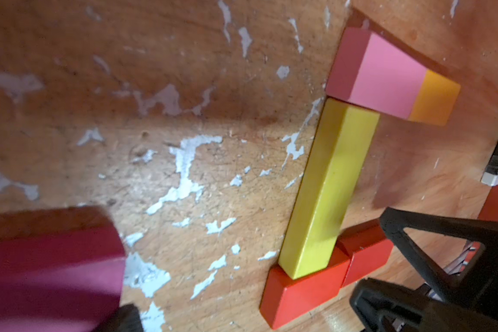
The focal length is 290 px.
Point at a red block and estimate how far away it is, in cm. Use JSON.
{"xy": [366, 247], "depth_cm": 20.2}
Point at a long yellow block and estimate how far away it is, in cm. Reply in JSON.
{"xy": [346, 126], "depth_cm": 13.3}
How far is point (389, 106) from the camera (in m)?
0.148
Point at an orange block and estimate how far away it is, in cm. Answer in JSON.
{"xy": [292, 297], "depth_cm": 15.8}
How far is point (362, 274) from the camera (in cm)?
21.1
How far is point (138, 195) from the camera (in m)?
0.096
